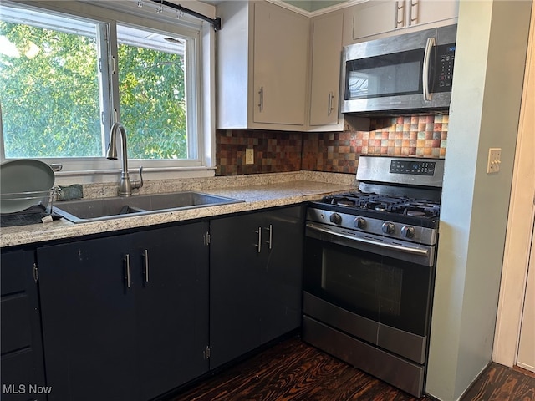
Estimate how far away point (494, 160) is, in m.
1.73
